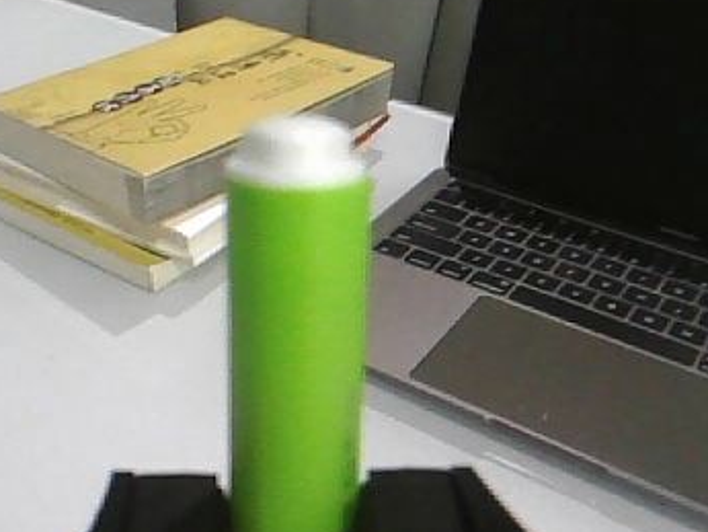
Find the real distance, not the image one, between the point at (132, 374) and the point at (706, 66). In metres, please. 0.346 m
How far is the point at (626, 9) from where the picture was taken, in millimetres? 573 mm
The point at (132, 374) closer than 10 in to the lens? No
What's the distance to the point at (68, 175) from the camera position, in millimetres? 531 mm
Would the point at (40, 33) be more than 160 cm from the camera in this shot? No
